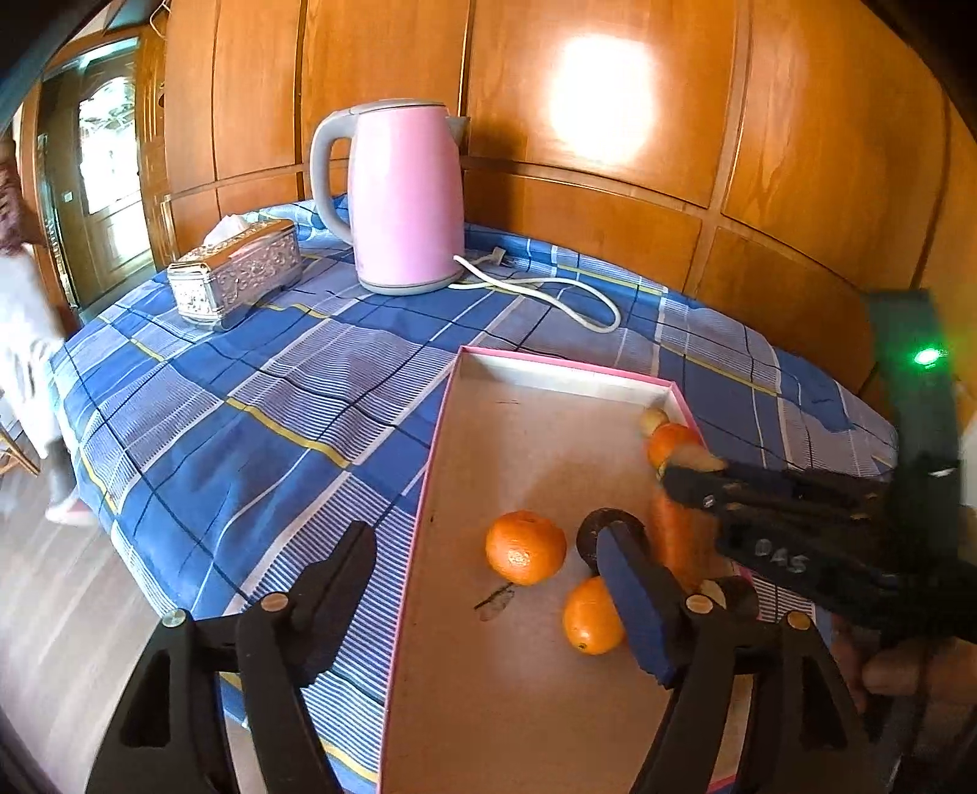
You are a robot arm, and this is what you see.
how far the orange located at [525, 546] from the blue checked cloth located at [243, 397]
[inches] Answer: About 10.7 in.
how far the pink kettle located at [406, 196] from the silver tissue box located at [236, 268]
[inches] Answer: About 8.8 in.
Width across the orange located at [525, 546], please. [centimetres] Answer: About 4.1 cm.
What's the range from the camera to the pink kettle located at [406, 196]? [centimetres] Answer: About 35.5 cm.
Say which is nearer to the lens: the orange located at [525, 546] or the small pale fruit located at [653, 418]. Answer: The orange.
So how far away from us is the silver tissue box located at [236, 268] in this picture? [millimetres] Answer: About 352 mm.
